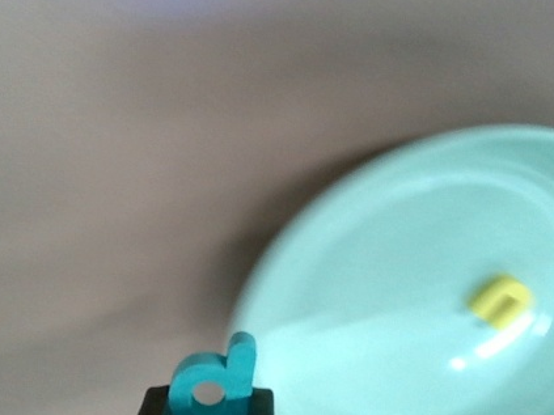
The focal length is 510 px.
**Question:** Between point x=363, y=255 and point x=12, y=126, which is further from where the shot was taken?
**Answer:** Point x=363, y=255.

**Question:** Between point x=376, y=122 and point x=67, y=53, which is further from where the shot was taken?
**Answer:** Point x=376, y=122.

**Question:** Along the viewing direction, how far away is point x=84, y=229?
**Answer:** ~7.7 in.

